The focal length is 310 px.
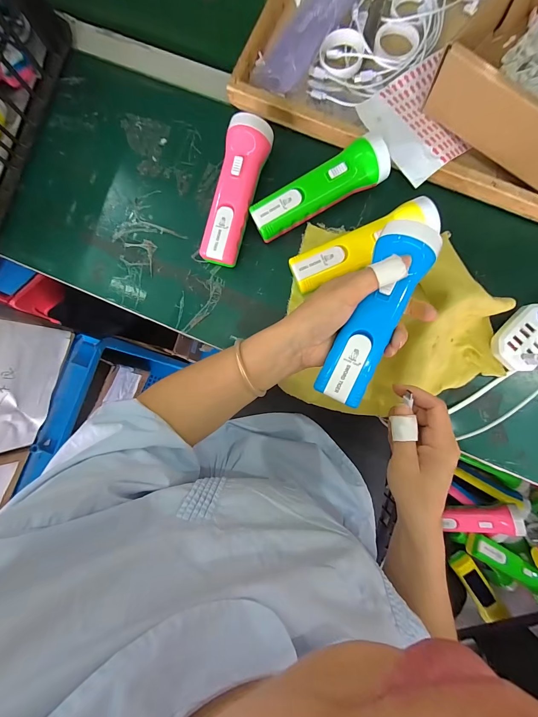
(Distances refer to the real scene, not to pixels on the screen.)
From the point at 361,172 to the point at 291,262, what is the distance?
0.405ft

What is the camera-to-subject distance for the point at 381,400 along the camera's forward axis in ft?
1.141

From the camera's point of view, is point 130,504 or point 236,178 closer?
point 130,504

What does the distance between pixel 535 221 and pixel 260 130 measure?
1.113ft

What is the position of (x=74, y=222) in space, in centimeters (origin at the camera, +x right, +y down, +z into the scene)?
(-25.1, -17.5, 39.5)

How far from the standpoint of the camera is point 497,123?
0.325 meters

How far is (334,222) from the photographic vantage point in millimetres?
378

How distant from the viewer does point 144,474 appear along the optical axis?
24.7cm

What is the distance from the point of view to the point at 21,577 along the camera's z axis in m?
0.145

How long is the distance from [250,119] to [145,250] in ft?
0.638

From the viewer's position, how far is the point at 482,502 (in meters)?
0.599

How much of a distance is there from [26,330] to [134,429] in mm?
318

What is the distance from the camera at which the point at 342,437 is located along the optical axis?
0.481 m

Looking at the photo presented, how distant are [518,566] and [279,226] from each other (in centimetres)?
73.8

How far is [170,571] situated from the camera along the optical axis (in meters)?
0.180

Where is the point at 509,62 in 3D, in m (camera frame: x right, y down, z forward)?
(0.285, -0.351, 0.364)

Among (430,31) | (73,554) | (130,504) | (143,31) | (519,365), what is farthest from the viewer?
(143,31)

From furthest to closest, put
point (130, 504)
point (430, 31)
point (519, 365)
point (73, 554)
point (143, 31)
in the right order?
point (143, 31) > point (430, 31) > point (519, 365) > point (130, 504) > point (73, 554)

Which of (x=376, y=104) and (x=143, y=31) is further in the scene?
(x=143, y=31)

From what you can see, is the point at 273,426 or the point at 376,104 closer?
the point at 376,104

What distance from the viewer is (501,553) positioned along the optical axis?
0.566 meters

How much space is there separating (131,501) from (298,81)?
48.7 cm

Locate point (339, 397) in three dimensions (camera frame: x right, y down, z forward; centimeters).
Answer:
(6.0, 3.3, 25.7)
